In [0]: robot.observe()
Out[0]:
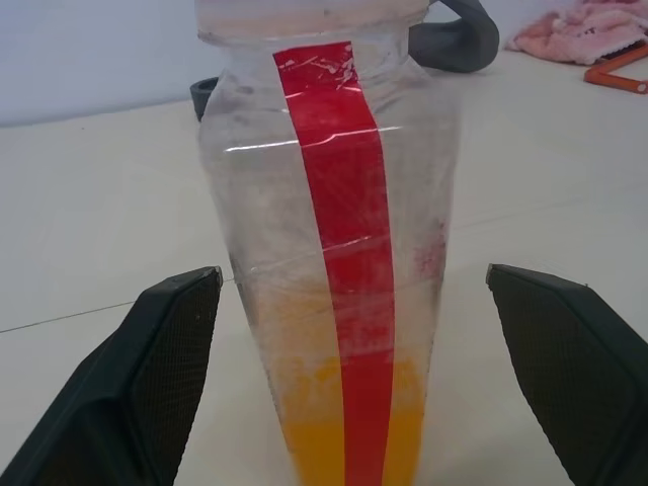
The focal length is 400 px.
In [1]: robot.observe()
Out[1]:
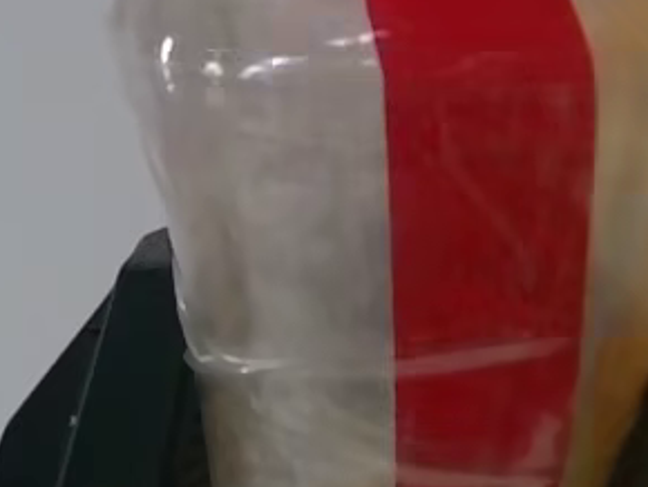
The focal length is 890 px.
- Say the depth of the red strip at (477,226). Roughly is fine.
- 6 cm from the camera.
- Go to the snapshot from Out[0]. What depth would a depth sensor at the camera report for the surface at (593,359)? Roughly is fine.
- Around 6 cm.
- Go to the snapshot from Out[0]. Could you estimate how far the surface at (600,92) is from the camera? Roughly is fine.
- It's 43 cm away.
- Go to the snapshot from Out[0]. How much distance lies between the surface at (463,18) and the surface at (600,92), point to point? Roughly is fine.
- Approximately 17 cm.
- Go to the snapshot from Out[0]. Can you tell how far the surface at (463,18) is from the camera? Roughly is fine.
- That's 46 cm.
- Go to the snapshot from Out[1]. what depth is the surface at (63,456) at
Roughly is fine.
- 6 cm, roughly.
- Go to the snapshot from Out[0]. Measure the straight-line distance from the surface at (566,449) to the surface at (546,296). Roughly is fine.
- Straight line: 3 cm.
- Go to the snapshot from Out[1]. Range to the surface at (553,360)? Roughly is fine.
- About 6 cm from the camera.
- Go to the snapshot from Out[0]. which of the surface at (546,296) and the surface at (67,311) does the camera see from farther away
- That's the surface at (67,311).
